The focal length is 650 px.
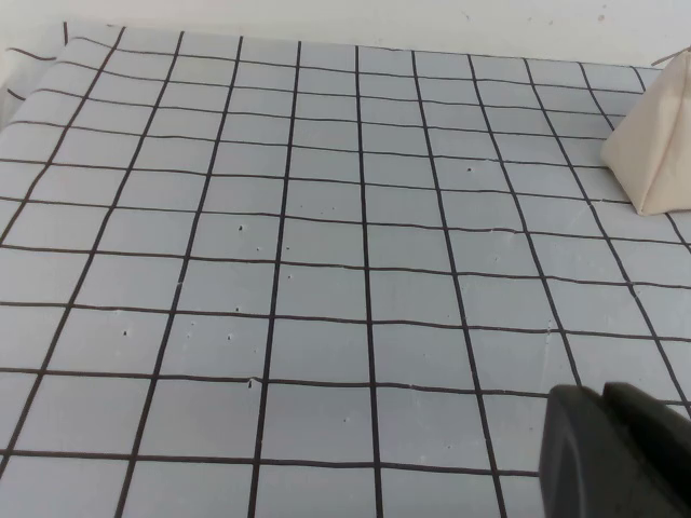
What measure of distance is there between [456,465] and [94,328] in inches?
7.39

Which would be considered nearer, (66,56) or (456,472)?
(456,472)

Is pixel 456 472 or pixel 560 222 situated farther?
pixel 560 222

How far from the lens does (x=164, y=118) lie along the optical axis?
48.5cm

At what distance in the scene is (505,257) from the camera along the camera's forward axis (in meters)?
0.401

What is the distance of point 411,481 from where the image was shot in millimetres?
284

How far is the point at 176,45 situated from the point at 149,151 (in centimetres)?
16.8

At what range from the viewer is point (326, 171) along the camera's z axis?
45.5 cm

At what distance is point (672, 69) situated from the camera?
0.396 meters

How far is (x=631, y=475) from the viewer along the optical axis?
0.267 ft

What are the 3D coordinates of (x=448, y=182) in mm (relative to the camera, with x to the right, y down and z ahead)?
(74, -63, 454)

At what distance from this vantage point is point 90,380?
1.005 feet

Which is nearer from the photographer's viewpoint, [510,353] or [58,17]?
[510,353]

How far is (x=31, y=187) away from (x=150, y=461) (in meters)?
0.217

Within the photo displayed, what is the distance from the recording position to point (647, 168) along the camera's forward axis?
1.381 feet

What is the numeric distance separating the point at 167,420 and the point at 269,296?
0.092 metres

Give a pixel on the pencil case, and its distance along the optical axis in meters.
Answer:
(659,150), 0.412 meters

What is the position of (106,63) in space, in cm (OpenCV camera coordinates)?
(-19.2, -17.2, 53.8)
